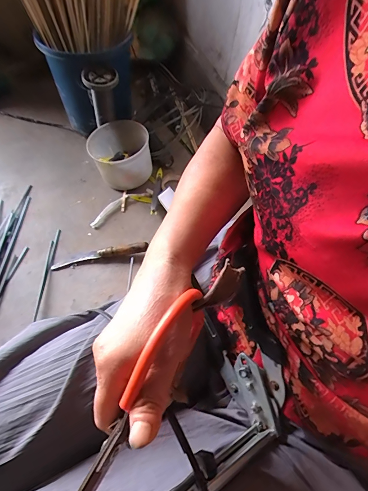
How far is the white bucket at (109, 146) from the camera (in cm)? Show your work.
Opposite edges: (120, 120), (119, 191)
Physical size ≈ 19.4 cm
Size in pixels = sqrt((120 - 119)^2 + (191 - 120)^2) = 71 px
Focal length ≈ 320 px
Depth = focal length * physical size / size in pixels = 320 * 19.4 / 71 = 87.4 cm
